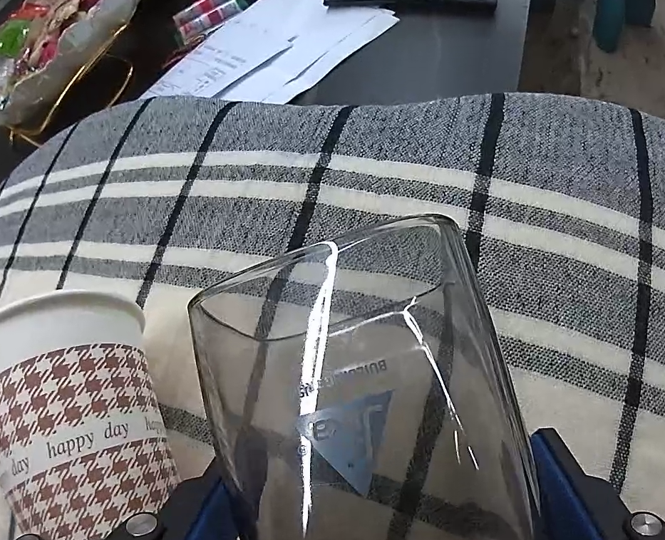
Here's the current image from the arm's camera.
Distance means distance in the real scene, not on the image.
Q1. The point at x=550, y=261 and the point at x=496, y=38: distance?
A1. Close to 267 millimetres.

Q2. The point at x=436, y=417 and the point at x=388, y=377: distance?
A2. Close to 12 millimetres.

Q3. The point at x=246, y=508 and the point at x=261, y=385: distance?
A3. Close to 28 millimetres.

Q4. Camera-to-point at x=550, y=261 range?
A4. Depth: 133 millimetres.

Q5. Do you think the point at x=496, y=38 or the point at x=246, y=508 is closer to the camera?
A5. the point at x=246, y=508

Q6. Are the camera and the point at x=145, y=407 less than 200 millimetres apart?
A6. yes

